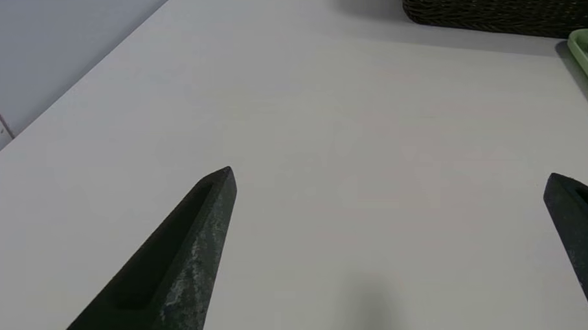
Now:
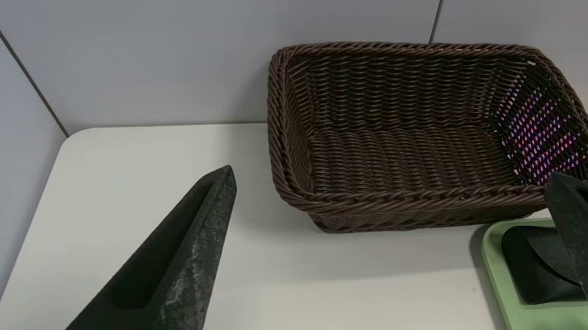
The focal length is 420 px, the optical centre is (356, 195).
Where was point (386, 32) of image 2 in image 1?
out of view
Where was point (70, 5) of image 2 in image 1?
out of view
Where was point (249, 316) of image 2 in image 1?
[345, 53]
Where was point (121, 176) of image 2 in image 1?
out of view
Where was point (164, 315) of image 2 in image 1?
on the gripper
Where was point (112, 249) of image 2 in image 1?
[236, 13]
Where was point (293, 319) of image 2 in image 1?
[384, 59]
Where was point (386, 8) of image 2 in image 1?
out of view
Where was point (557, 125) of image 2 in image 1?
out of view
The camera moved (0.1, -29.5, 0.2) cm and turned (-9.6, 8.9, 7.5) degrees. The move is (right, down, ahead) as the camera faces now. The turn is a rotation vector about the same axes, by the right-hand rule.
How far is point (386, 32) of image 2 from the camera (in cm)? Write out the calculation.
Match in image 1: out of view, so can't triangulate
Estimated depth ≈ 42.3 cm
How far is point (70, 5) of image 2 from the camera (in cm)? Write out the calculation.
Match in image 1: out of view, so can't triangulate
Estimated depth ≈ 36.2 cm
